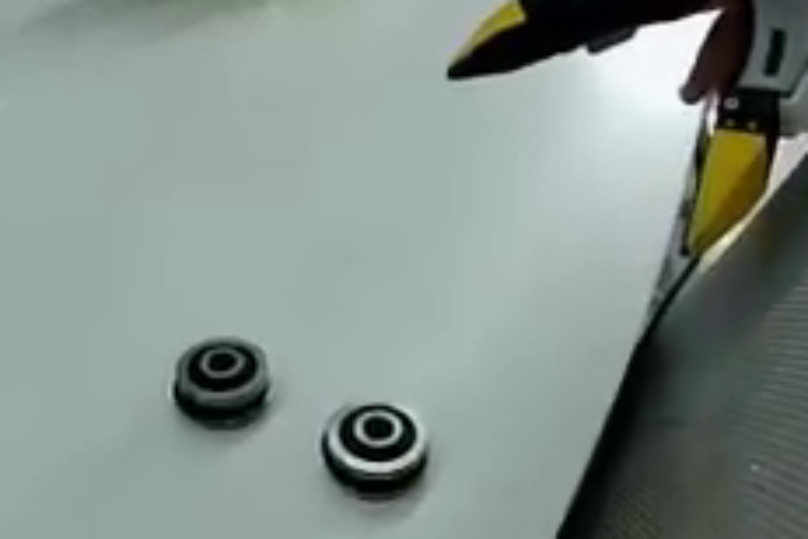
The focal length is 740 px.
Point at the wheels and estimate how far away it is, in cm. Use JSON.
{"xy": [225, 386], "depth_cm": 31.9}
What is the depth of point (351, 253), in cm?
43.1
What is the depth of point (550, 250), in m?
0.426
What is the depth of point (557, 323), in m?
0.371
